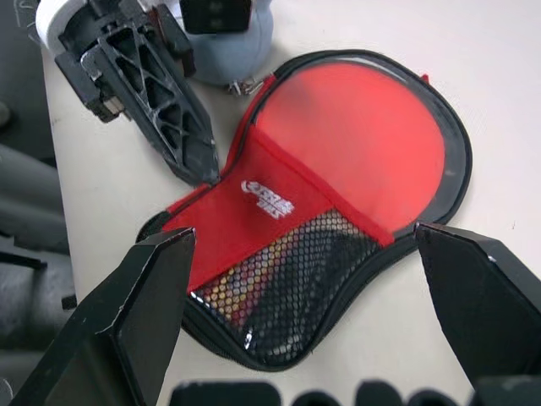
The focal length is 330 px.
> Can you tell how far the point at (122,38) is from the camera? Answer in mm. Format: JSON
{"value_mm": 154}
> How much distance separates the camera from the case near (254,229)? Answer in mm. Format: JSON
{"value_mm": 218}
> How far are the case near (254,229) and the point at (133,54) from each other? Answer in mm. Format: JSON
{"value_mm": 121}
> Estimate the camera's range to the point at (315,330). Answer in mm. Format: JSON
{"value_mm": 196}
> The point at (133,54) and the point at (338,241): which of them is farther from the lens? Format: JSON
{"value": "point at (338,241)"}
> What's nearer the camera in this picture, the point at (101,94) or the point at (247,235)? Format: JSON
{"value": "point at (101,94)"}
